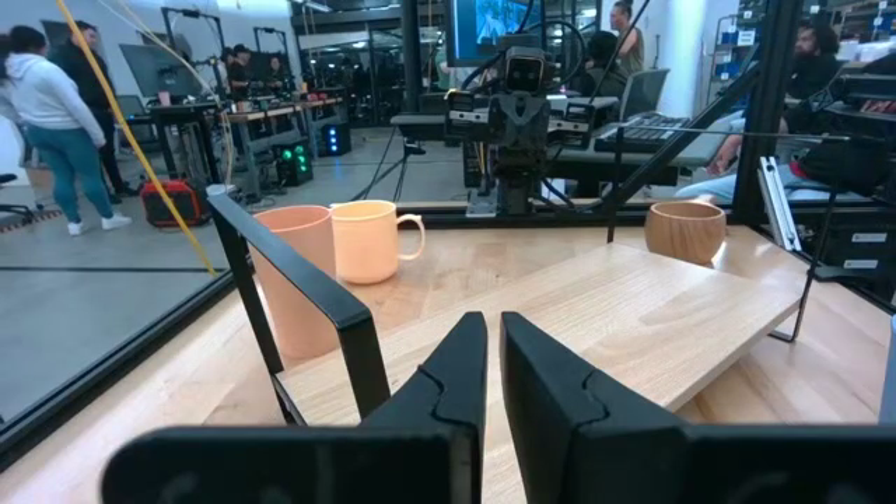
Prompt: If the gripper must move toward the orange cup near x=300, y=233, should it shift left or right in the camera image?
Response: left

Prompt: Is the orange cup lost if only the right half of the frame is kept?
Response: yes

